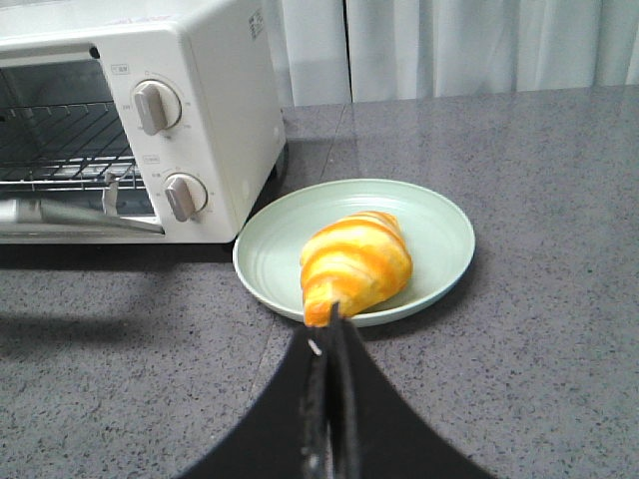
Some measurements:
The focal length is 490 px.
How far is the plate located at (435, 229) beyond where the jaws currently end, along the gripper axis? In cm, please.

30

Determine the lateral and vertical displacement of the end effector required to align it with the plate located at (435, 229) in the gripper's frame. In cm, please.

right by 10, down by 8

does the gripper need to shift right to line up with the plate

Yes.

